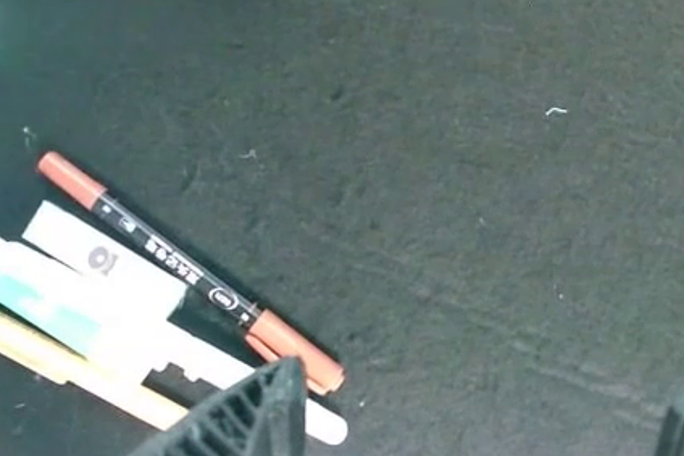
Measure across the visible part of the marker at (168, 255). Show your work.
Real size ~ 14.8 cm
Opposite edges: (43, 155), (335, 389)
Apparent size = sqrt((335 - 43)**2 + (389 - 155)**2) = 374 px
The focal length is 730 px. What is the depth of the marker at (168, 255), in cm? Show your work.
Distance = focal length * real size / apparent size = 730 * 14.8 / 374 = 28.9 cm
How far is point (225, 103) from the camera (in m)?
0.303
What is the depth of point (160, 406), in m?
0.290
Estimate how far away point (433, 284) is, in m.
0.304
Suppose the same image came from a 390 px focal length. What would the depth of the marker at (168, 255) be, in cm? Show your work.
Distance = focal length * real size / apparent size = 390 * 14.8 / 374 = 15.4 cm
